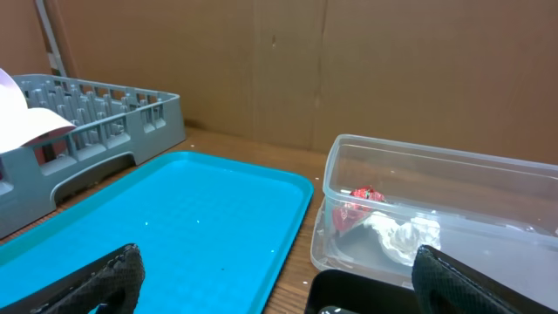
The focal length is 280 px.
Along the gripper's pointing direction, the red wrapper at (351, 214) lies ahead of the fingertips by eighteen centimetres.
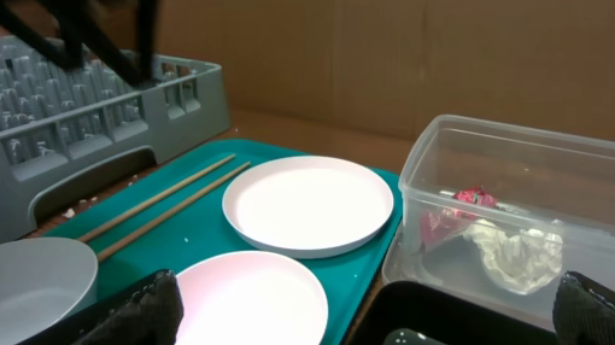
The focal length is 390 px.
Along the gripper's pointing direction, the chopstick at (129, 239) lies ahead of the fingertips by twenty-three centimetres.
